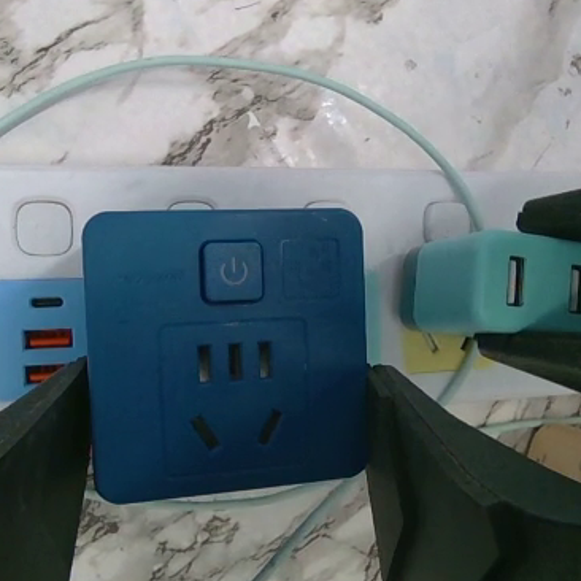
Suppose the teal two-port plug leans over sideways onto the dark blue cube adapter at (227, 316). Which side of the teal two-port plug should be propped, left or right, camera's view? left
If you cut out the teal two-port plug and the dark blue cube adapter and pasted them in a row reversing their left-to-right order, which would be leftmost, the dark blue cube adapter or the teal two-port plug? the teal two-port plug
